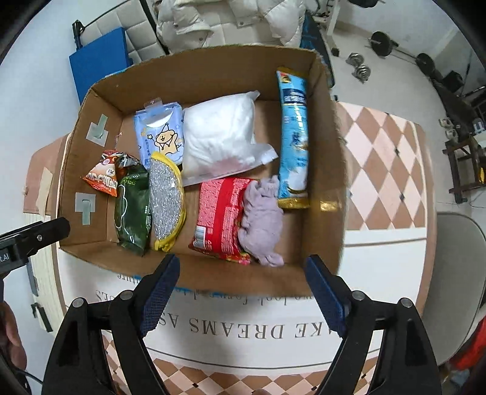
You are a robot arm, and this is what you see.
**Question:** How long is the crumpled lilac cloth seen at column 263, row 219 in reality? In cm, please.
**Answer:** 8.9 cm

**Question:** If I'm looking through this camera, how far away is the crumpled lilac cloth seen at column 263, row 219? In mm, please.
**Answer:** 184 mm

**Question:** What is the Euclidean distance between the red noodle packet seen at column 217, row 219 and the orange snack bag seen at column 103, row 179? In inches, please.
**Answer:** 6.2 in

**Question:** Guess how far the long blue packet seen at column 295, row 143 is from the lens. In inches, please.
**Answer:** 6.8 in

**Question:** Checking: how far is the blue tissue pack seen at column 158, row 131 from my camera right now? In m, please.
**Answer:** 0.215 m

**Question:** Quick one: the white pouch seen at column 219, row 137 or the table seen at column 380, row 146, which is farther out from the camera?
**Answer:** the table

